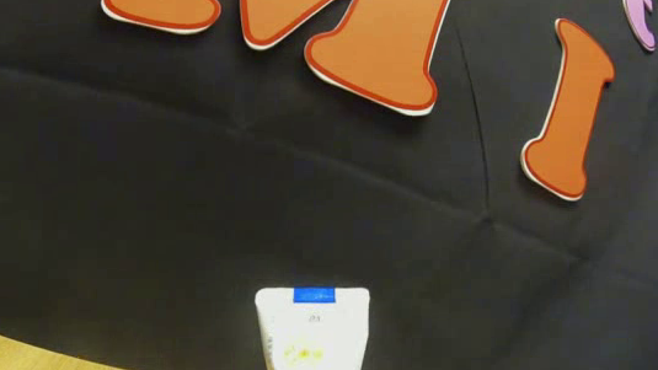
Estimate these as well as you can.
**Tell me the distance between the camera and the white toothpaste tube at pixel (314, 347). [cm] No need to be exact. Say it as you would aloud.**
Thirteen centimetres.

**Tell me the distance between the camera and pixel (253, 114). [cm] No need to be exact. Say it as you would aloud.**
Thirty-six centimetres.

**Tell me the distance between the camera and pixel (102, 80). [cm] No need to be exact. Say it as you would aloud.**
Thirty-one centimetres.

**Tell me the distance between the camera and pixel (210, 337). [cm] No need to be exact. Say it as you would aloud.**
Thirty-five centimetres.

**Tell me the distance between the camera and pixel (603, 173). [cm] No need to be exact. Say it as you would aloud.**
Fifty-two centimetres.

